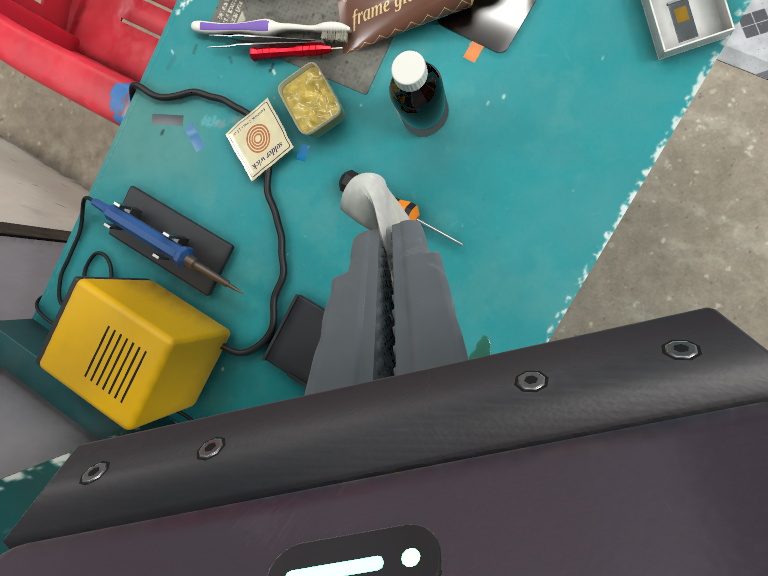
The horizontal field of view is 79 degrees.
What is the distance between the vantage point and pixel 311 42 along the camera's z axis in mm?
451

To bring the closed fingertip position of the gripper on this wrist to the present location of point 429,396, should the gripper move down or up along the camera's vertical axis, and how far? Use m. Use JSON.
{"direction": "down", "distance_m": 0.030}

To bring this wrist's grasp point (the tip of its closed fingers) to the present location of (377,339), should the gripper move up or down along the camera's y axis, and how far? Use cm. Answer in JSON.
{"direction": "down", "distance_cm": 2.6}

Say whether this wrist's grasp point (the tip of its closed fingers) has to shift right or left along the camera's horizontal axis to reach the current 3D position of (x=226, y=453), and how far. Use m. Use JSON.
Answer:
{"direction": "left", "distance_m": 0.028}

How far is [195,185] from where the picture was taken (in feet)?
1.607

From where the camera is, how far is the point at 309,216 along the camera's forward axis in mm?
461

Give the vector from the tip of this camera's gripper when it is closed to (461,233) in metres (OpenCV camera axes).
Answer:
(0.068, -0.036, 0.243)

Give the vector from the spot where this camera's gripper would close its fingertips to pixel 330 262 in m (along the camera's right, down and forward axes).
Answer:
(-0.056, -0.011, 0.271)

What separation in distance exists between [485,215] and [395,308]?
323 mm

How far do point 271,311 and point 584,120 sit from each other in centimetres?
33.7

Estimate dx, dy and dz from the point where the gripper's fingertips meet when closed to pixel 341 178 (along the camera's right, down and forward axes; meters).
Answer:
(-0.043, -0.088, 0.248)

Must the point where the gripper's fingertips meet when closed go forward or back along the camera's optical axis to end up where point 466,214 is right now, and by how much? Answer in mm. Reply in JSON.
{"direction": "forward", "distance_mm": 242}

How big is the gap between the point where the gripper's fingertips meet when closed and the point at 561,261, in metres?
0.270

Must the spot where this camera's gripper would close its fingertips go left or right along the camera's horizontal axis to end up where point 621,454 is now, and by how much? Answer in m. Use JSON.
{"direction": "right", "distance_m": 0.023}

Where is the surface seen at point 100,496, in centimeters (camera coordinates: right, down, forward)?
(-4.3, 3.2, 7.1)

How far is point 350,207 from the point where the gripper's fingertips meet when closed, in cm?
2.5

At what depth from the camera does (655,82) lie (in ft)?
1.286

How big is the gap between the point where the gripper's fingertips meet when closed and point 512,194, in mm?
267

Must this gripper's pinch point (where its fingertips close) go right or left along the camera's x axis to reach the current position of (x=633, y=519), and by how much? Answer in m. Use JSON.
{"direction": "right", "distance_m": 0.021}

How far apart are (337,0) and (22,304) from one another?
0.564m
